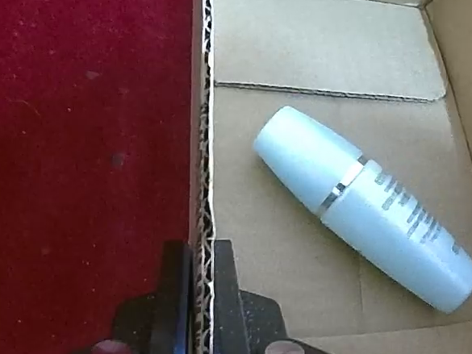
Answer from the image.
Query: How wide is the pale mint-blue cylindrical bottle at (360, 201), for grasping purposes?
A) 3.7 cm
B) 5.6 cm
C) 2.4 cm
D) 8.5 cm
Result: C)
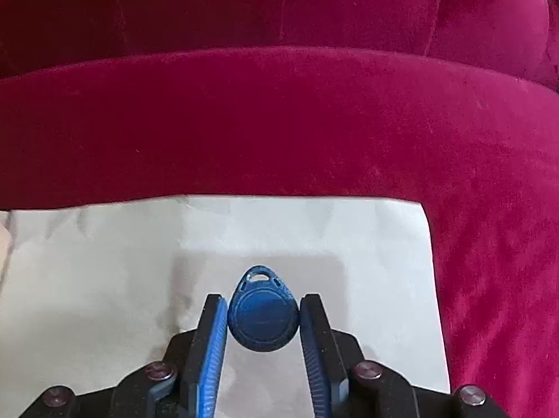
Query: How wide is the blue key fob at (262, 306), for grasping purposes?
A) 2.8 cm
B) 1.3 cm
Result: A)
